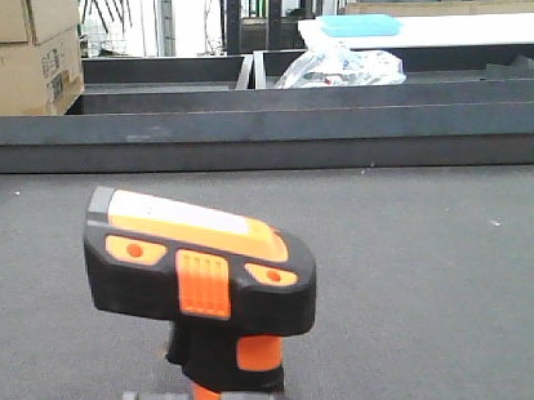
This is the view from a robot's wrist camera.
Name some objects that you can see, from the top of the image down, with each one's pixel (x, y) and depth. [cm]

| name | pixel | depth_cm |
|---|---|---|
| light blue object | [354, 25] | 216.9 |
| clear plastic bag | [326, 61] | 156.7 |

